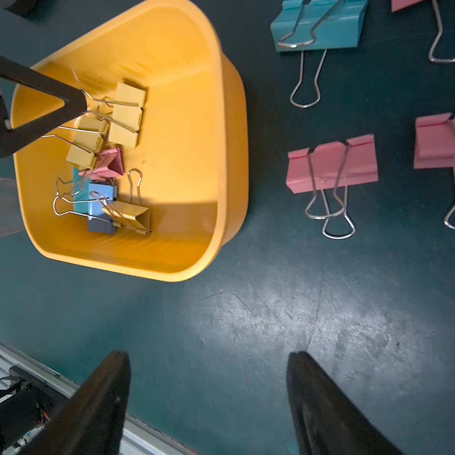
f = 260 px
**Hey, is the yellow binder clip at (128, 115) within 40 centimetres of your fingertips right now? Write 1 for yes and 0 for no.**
1

